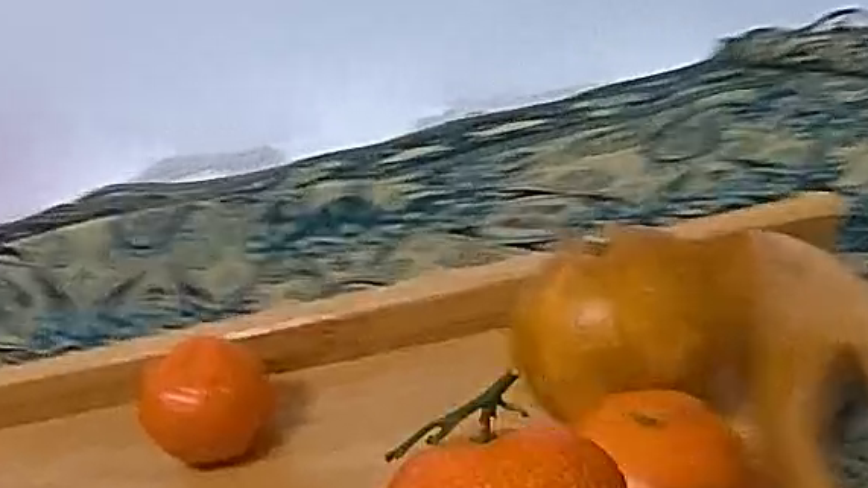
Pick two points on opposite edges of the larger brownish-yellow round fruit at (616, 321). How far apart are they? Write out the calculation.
Physical span: about 5.4 cm
Endpoints: (511, 340), (736, 300)
Apparent span = sqrt((736 - 511)^2 + (340 - 300)^2) = 229 px
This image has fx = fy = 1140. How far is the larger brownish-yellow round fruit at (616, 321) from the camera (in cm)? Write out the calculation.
Depth = focal length * physical span / apparent span = 1140 * 5.4 / 229 = 26.9 cm
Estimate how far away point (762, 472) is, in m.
0.254
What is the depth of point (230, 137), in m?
0.674
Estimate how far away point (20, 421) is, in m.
0.352
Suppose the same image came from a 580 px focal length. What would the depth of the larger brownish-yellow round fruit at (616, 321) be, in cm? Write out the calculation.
Depth = focal length * physical span / apparent span = 580 * 5.4 / 229 = 13.7 cm
